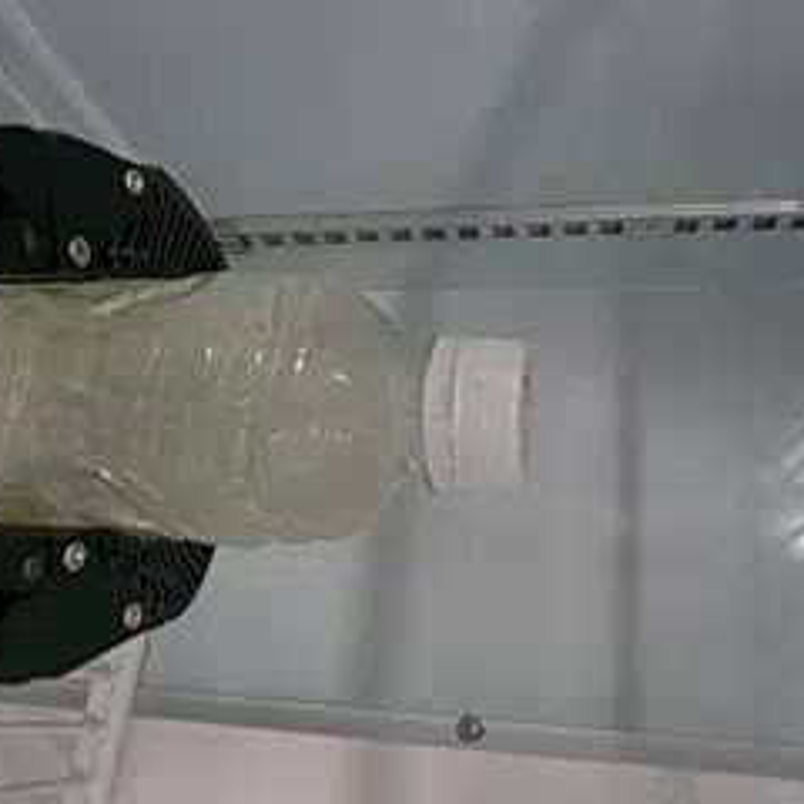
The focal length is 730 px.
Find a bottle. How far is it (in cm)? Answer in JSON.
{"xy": [216, 410], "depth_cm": 13.3}
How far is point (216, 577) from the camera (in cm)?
29.7
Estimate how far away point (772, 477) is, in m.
0.278
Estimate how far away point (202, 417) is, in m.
0.133
